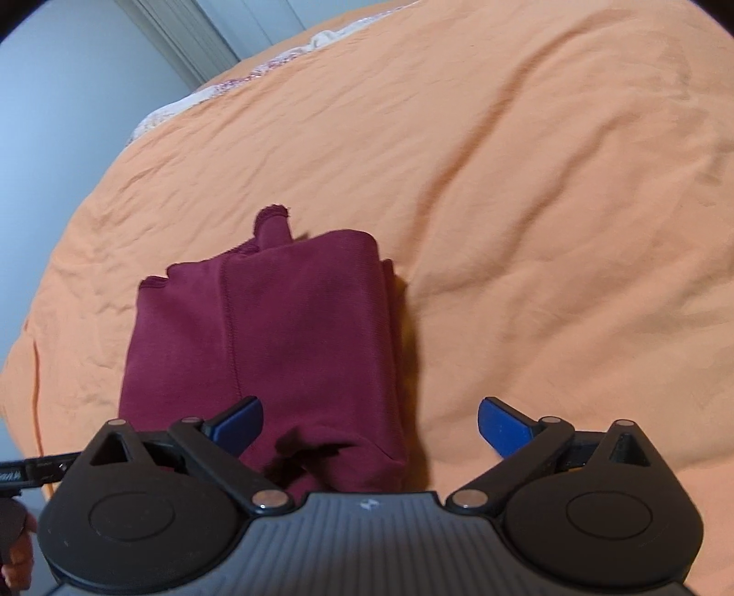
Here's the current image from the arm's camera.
<question>Give the depth of the point at x=397, y=465 relative to the camera. Use a full sentence.</question>
<answer>The camera is separated from the point at x=397, y=465 by 15.2 cm.</answer>
<question>Which would the camera see as farther away: the point at x=300, y=119 or the point at x=302, y=419? Use a full sentence.</question>
<answer>In this photo, of the point at x=300, y=119 and the point at x=302, y=419, the more distant one is the point at x=300, y=119.</answer>
<question>Of the two, the point at x=188, y=329 and the point at x=613, y=151, which is closest to the camera? Use a full sentence.</question>
<answer>Measured from the camera, the closer of the point at x=188, y=329 and the point at x=613, y=151 is the point at x=613, y=151.</answer>
<question>So how far away from us is the point at x=163, y=227 in this picture? Use a full sentence.</question>
<answer>From where the picture was taken, the point at x=163, y=227 is about 42.3 cm away.</answer>
<question>Quick one: depth of the point at x=503, y=162? Use a full sentence.</question>
<answer>The photo places the point at x=503, y=162 at a depth of 21.0 cm.</answer>
